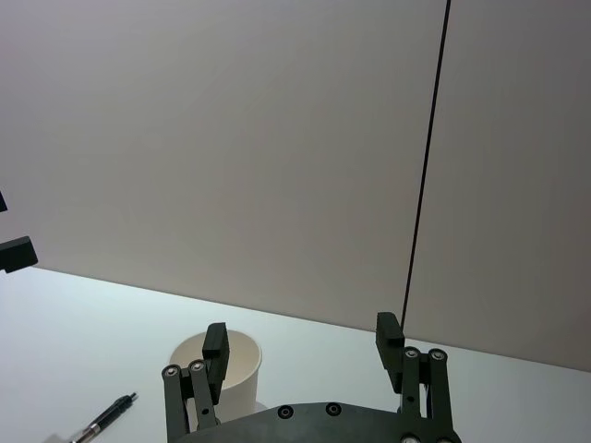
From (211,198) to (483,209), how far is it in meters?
0.38

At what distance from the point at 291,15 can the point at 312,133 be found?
145 millimetres

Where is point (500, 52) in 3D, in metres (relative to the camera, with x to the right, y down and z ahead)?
(0.224, -0.184, 0.390)

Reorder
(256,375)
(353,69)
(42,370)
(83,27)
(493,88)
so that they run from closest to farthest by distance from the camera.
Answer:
(256,375)
(493,88)
(353,69)
(42,370)
(83,27)

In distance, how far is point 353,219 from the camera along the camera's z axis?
20.11 inches

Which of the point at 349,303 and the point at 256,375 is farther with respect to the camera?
the point at 349,303

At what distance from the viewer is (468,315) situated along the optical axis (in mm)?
508

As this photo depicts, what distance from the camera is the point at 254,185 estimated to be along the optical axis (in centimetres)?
53.8

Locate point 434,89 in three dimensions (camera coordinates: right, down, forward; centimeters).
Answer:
(16.6, -15.7, 42.6)

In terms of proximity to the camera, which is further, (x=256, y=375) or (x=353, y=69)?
(x=353, y=69)

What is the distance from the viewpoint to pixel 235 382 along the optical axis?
1.287 feet

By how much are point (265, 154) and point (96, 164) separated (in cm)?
30.6

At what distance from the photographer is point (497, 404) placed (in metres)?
0.44

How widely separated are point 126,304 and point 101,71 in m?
0.37

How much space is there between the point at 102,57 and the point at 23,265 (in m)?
0.36

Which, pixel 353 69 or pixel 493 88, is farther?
pixel 353 69

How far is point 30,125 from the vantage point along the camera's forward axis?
621mm

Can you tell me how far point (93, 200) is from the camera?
637mm

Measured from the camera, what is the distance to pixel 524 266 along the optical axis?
1.511 ft

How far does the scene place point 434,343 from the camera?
53.6 centimetres

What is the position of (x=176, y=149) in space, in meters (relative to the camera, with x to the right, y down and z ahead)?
(-0.179, -0.112, 0.555)

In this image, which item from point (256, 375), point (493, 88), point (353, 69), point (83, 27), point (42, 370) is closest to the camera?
point (256, 375)

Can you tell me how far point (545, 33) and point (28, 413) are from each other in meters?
0.72
